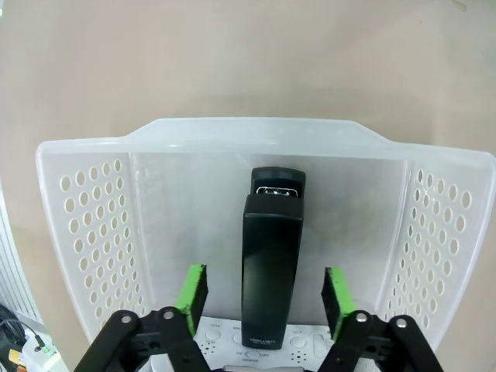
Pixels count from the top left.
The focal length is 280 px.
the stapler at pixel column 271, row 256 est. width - 3.0 cm
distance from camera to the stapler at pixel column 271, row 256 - 14.5 cm
